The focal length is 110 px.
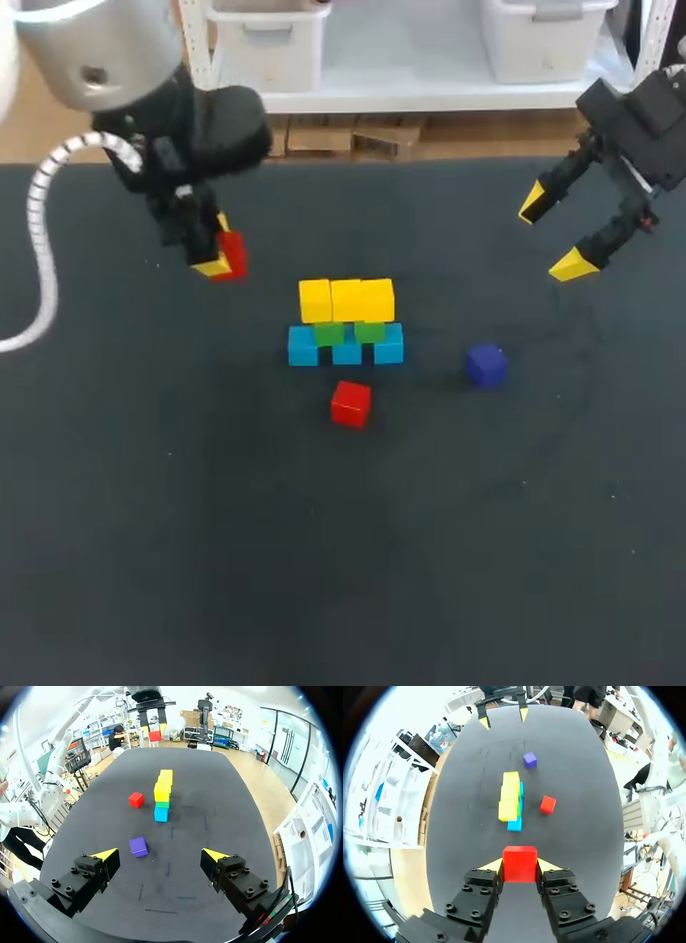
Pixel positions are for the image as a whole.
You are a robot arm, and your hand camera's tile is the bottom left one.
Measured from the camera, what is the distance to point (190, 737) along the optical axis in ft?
9.640

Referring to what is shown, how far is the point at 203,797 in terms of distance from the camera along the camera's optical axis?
0.334 m

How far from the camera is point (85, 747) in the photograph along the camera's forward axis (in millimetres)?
1372

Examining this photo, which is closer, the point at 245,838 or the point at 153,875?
the point at 153,875

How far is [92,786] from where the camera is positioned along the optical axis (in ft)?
1.393

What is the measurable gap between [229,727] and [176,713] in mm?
1991

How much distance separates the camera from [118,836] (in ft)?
0.850

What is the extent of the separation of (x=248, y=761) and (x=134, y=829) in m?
3.668

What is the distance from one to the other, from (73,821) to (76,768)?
168.2 cm

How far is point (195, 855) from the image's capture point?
22.0 centimetres

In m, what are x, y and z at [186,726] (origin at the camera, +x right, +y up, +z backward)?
(0.717, 2.732, -2.854)

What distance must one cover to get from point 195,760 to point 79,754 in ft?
6.023

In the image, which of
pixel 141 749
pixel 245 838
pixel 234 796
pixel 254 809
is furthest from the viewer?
pixel 141 749

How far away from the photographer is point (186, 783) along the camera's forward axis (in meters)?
0.384

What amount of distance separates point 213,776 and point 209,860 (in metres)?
0.420

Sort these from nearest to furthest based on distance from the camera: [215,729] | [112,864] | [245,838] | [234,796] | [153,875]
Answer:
[112,864], [153,875], [245,838], [234,796], [215,729]

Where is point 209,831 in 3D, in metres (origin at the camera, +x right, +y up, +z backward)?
(0.108, -0.050, -0.253)

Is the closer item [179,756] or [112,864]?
[112,864]

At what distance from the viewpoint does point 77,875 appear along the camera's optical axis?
4.8 cm

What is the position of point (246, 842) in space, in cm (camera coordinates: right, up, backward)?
(20.5, -7.9, -22.0)

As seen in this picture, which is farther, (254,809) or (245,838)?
(254,809)

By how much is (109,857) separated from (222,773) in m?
0.503

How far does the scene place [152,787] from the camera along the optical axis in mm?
378
